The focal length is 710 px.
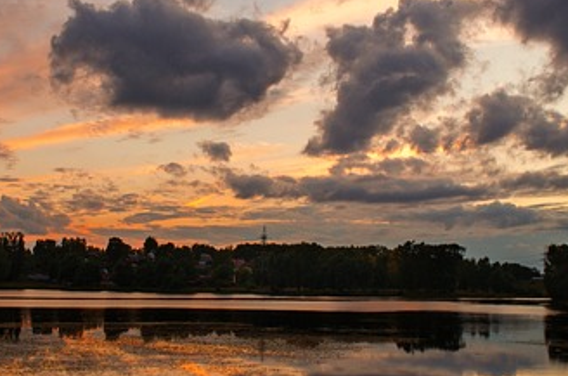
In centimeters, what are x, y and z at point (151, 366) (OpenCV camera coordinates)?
(-770, 1032, 4035)

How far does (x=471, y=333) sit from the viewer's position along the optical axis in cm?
7564

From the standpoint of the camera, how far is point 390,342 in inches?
2447

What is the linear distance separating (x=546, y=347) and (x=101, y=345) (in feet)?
123

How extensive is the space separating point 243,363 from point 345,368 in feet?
20.5

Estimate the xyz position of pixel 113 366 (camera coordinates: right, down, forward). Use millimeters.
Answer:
(-9790, 10207, 39776)

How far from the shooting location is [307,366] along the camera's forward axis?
1704 inches

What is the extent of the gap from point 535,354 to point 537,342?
474 inches

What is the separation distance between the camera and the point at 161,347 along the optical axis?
5047cm

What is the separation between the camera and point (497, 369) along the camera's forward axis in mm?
45945

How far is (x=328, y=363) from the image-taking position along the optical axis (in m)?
45.5

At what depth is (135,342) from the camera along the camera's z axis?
5353 cm

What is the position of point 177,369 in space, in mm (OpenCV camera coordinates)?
(-6036, 10246, 39393)

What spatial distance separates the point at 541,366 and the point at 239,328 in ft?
103

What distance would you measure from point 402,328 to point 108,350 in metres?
41.4

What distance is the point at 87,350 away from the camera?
47.0m

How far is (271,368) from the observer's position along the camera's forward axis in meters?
41.6
